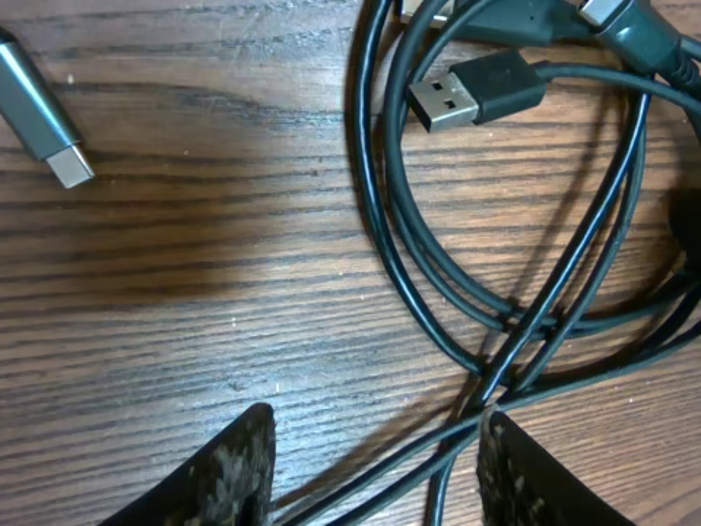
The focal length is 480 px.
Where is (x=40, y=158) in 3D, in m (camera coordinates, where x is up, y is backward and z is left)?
(0.021, -0.101, 0.063)

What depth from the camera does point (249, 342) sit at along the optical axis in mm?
127

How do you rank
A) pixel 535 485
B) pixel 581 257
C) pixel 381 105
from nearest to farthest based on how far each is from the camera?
pixel 535 485 < pixel 381 105 < pixel 581 257

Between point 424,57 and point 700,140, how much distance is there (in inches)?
3.74

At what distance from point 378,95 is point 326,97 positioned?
1.3 cm

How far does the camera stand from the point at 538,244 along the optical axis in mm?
141

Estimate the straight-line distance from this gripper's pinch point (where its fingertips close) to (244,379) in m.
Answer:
0.048

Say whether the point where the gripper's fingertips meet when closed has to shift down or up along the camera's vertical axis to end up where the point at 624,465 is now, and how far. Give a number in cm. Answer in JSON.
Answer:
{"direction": "down", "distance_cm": 4.4}

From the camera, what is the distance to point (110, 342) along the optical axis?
0.119 m

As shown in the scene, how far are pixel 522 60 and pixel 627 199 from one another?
0.058 meters

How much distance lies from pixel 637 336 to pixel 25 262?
182 millimetres

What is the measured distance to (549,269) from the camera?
0.144 meters

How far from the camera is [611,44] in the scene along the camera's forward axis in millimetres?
113

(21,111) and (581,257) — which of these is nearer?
(21,111)

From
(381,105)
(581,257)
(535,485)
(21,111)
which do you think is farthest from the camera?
(581,257)

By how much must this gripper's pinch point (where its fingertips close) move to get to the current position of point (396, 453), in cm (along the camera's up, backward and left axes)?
(-2.4, -4.9, -0.8)

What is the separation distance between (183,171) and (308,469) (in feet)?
0.298

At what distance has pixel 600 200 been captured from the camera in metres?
0.137

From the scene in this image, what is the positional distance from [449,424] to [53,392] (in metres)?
0.107

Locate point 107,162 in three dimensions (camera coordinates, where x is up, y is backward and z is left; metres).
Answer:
(0.022, -0.109, 0.054)

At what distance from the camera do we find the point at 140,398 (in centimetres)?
12.4

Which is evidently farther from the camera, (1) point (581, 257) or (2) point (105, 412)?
(1) point (581, 257)

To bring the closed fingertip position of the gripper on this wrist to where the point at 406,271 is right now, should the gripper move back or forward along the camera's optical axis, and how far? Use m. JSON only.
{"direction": "forward", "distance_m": 0.037}

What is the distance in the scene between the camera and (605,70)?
0.395ft

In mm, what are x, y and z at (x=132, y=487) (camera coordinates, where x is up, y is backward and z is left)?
(-60, -129, 58)

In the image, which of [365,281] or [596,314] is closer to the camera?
[365,281]

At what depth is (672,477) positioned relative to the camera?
0.600 ft
